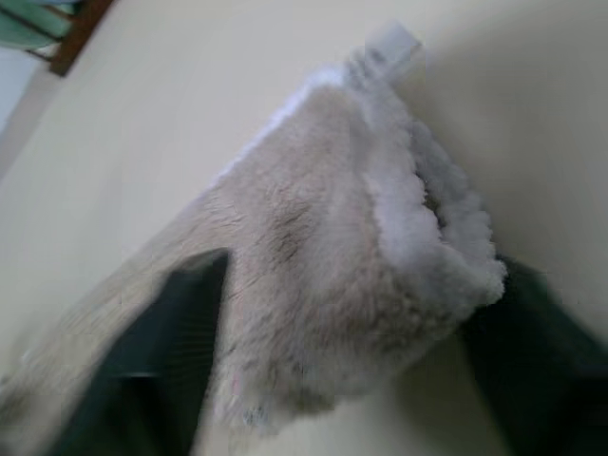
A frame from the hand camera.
What's the distance to point (256, 363) from the camera position?
1) 5.1 centimeters 2) 9.8 centimeters 3) 1.3 centimeters 4) 2.6 centimeters
-> 2
what is distance of point (442, 282) to the camera
1) 4.6 centimeters 2) 3.3 centimeters 3) 6.5 centimeters
-> 3
Is point (297, 161) in front of point (330, 362), as seen from the camera?
1) Yes 2) No
-> 2
Does point (556, 117) lie beyond 3.7 centimeters of the camera?
1) No 2) Yes
-> 2
Less than 3 centimeters between the lens and point (415, 300)?
1) No 2) Yes
-> 1
For this image, is point (393, 240) less than 10 centimeters away from the camera?
1) No 2) Yes
-> 2
